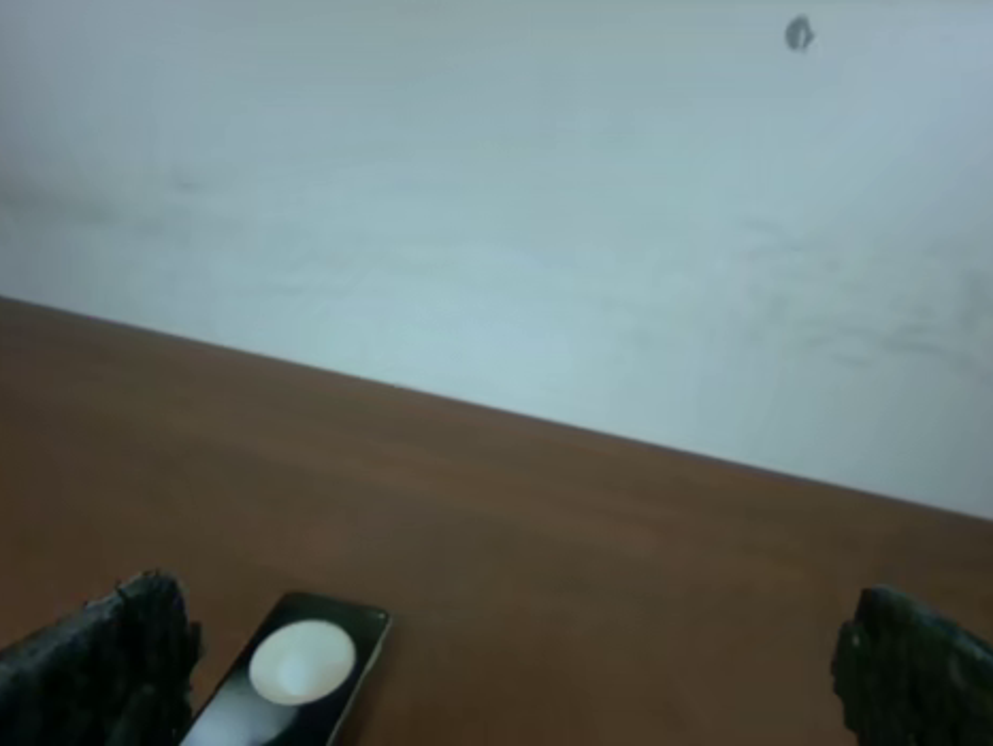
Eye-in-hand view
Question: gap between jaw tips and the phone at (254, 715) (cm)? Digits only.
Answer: 32.7

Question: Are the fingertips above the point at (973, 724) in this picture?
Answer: yes

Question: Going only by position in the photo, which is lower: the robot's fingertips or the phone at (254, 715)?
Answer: the phone at (254, 715)

